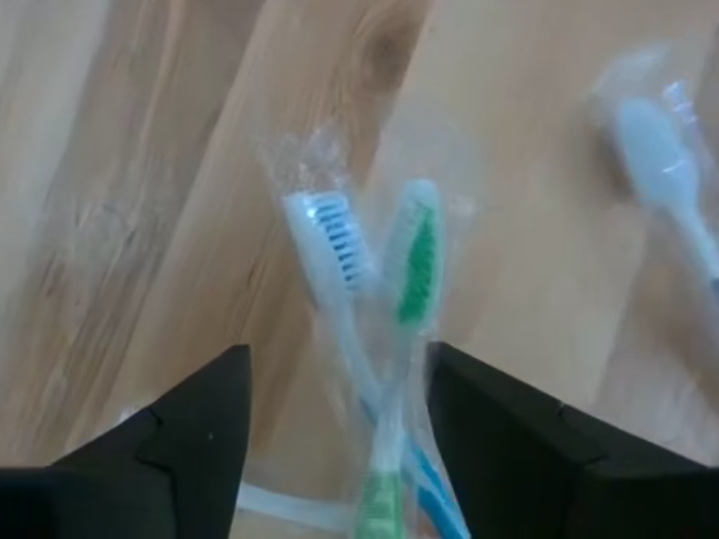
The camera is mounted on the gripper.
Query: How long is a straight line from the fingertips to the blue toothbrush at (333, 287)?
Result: 1 in
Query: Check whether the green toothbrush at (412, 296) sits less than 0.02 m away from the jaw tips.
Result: no
